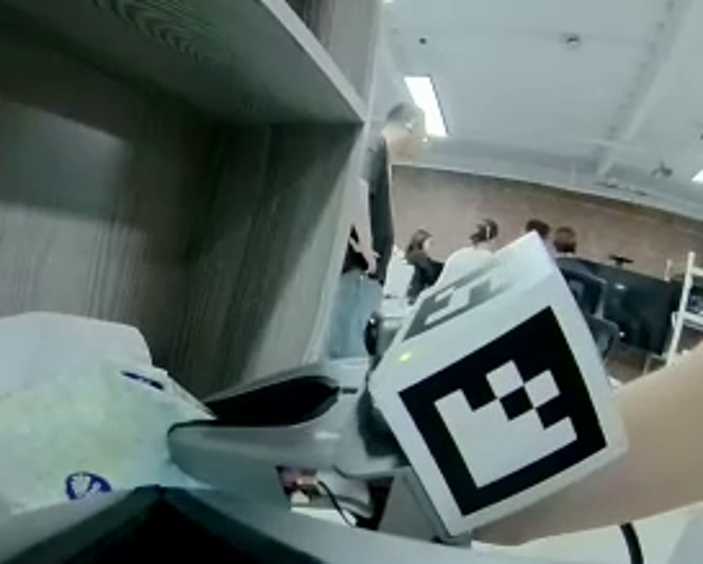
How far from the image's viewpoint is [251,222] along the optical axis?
298 millimetres

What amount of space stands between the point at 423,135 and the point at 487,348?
2.07m

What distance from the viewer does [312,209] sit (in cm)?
28.4

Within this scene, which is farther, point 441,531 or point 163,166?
point 163,166

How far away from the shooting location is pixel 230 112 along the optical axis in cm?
28.0

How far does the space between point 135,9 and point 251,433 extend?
8.17 inches

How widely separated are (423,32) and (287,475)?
3609 mm

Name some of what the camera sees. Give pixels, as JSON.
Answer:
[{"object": "pack", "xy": [24, 423]}]

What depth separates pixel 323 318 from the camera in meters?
0.29

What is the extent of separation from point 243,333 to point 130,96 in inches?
7.72

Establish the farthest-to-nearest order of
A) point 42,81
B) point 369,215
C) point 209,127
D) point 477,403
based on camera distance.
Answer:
point 369,215, point 209,127, point 42,81, point 477,403

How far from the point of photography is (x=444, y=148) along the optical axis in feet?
16.61

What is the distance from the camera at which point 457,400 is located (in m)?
0.12

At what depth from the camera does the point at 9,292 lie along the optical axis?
164mm

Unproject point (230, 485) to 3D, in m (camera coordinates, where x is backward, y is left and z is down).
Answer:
(-0.164, 0.050, 0.096)

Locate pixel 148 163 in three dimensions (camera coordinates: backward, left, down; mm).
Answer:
(-251, 140, -91)

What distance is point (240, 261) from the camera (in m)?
0.30

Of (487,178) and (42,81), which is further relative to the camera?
(487,178)
